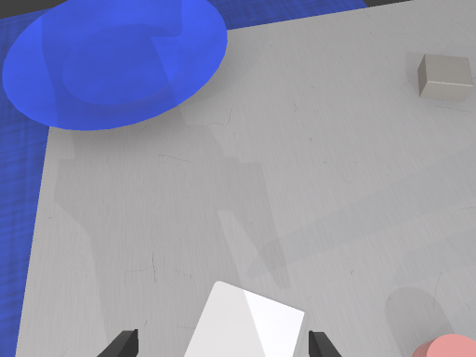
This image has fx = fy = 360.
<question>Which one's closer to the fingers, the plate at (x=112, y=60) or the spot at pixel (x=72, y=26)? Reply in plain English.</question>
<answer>It's the plate at (x=112, y=60).</answer>
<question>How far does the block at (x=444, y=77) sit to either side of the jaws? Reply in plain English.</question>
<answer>Around 153 mm to the right.</answer>
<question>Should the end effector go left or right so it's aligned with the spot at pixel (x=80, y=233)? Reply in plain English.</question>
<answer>Easy: left.</answer>
